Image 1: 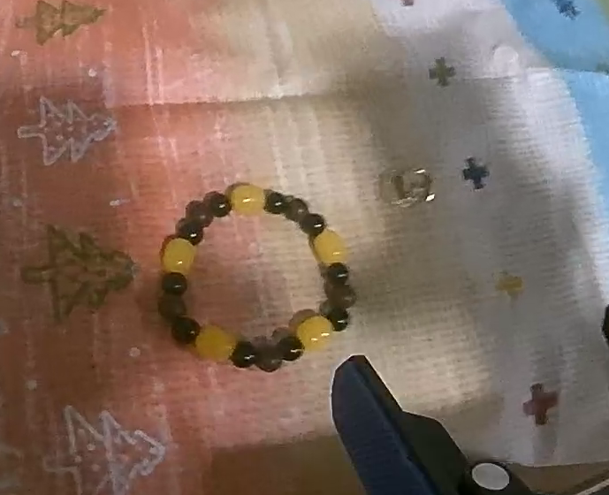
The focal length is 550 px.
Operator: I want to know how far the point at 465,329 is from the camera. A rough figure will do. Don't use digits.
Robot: twenty-three centimetres
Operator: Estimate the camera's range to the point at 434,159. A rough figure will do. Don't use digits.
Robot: twenty-six centimetres
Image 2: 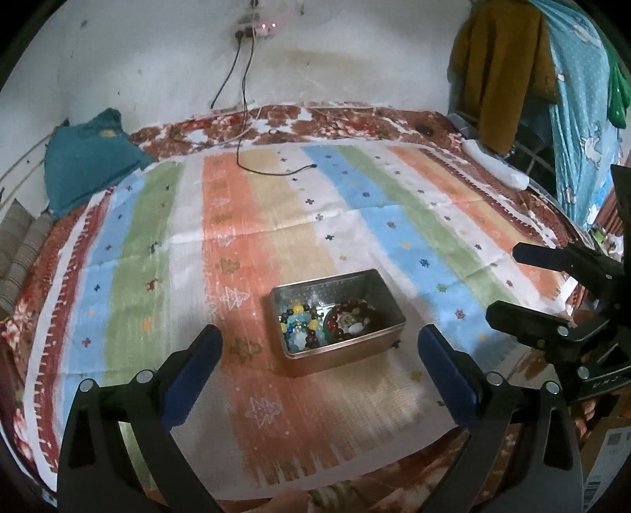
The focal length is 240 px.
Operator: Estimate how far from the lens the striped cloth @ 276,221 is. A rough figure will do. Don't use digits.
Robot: forty-seven centimetres
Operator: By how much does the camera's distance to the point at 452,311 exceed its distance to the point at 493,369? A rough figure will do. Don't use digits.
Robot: nine centimetres
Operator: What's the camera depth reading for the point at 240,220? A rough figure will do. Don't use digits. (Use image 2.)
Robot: forty-six centimetres
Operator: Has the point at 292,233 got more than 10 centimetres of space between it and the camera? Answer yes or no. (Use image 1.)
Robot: yes
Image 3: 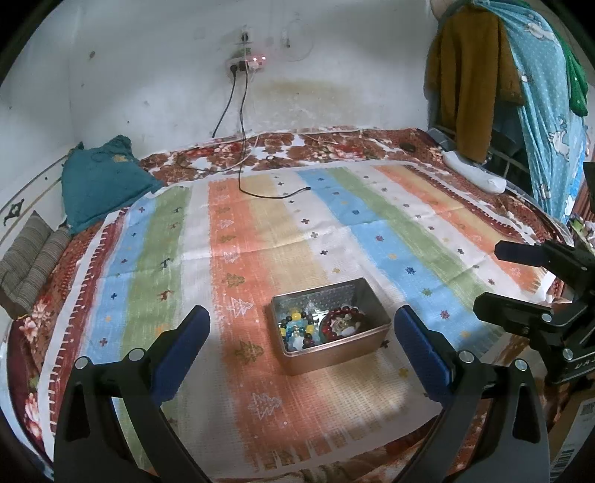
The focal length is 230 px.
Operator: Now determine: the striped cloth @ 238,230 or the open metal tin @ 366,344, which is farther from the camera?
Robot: the striped cloth
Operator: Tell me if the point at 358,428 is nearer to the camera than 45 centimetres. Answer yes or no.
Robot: yes
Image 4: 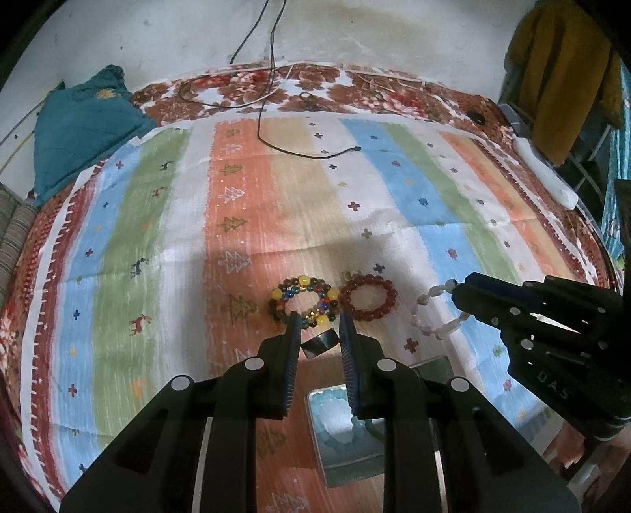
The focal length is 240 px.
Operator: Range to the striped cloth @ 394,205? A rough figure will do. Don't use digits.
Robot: forty centimetres
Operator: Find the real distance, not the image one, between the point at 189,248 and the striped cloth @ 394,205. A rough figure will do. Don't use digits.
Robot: thirty-three centimetres
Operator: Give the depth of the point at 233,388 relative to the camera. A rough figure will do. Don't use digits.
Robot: six centimetres
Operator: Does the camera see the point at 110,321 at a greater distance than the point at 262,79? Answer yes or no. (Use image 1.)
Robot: no
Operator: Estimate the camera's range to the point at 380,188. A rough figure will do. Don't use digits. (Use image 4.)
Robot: forty-two centimetres
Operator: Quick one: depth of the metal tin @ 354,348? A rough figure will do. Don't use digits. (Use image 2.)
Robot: twenty-five centimetres
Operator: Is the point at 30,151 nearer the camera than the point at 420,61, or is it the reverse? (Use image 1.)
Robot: the point at 30,151
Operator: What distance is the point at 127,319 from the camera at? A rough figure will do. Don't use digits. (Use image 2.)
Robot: twenty-eight centimetres
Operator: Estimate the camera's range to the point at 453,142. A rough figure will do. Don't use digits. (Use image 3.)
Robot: one hundred five centimetres
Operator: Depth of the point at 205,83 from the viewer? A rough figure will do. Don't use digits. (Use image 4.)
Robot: fifty-nine centimetres
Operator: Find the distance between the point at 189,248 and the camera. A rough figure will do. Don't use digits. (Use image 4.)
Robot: thirty centimetres
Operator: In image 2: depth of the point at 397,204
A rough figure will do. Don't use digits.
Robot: fifty-five centimetres
